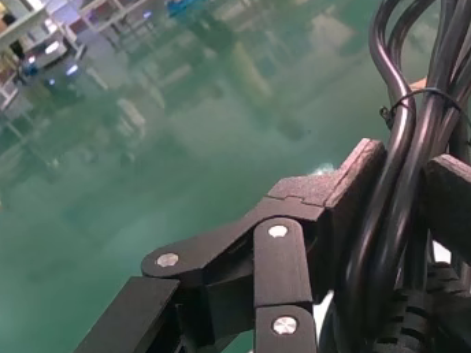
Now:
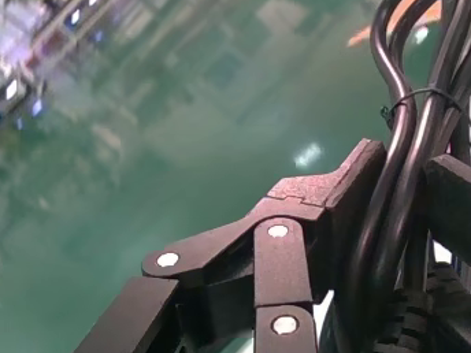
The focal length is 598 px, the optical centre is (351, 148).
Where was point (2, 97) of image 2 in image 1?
[41, 52]
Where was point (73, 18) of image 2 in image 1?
out of view
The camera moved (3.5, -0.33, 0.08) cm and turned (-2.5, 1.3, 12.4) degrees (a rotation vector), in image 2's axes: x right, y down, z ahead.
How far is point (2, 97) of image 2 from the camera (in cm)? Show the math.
In image 1: (41, 52)
Lens distortion: small
Corrected for the turn = (41, 52) rotated by (2.5, -1.3, -12.4) degrees = (5, 96)
Shift in x = 5 - 2 = 3 px, too small to triangulate
Depth ≈ 561.6 cm
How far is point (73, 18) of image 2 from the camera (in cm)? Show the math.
In image 1: out of view, so can't triangulate
Depth ≈ 567.7 cm
